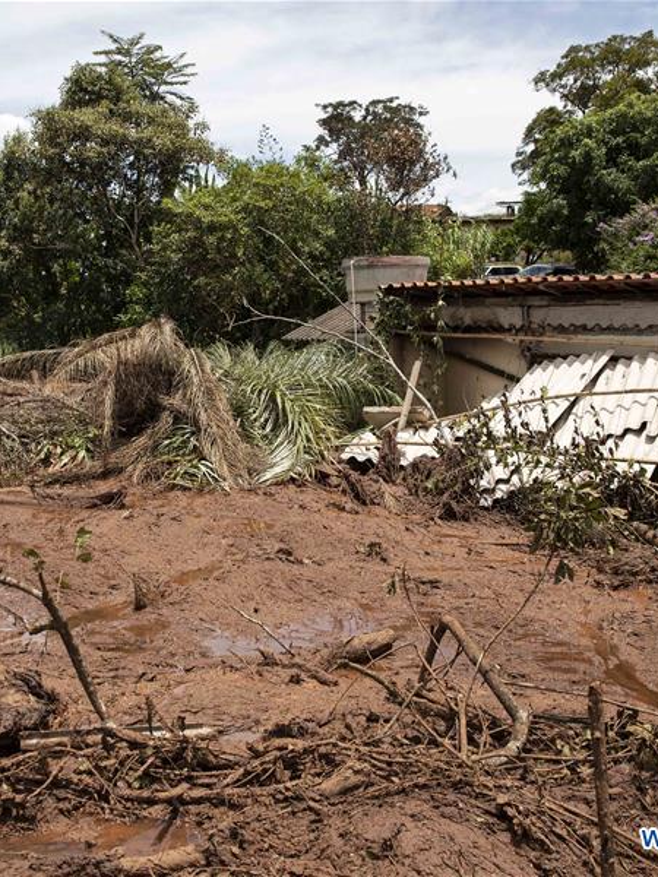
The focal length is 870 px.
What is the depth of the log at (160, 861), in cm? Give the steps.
Endpoints: (118, 870), (204, 855)
Physical size ≈ 32.5 cm
Apparent size = √((204 - 118)² + (870 - 855)²) = 87 px
Distance = focal length · physical size / apparent size = 870 · 32.5 / 87 = 325.0 cm
